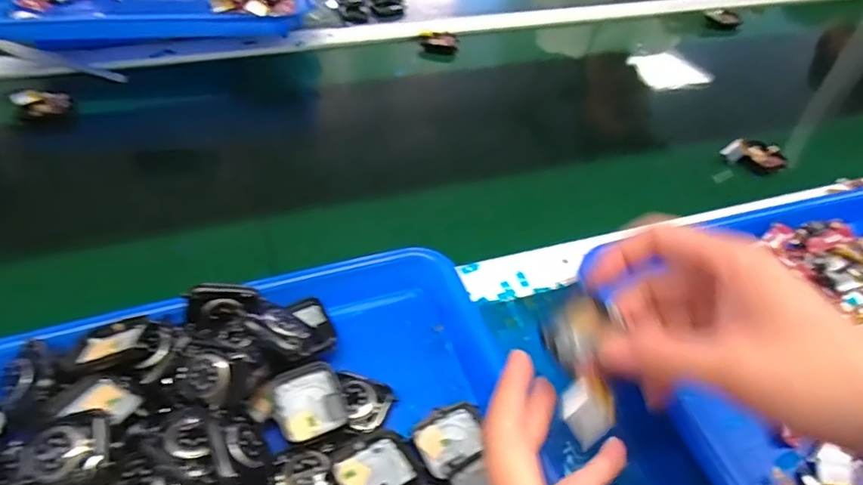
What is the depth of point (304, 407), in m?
0.306
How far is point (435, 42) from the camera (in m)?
0.680
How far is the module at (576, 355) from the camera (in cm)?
25.4
